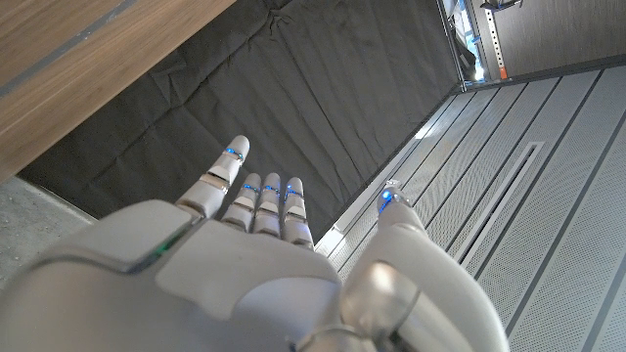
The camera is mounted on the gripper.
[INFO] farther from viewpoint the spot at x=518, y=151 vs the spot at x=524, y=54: The spot at x=524, y=54
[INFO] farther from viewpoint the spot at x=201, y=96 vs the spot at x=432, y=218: The spot at x=432, y=218
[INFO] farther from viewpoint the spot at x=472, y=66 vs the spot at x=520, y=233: The spot at x=472, y=66
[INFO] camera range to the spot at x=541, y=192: 4.2 feet
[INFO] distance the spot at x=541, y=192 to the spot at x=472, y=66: 4.7 feet
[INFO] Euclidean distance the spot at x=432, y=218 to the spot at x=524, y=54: 4.9 feet
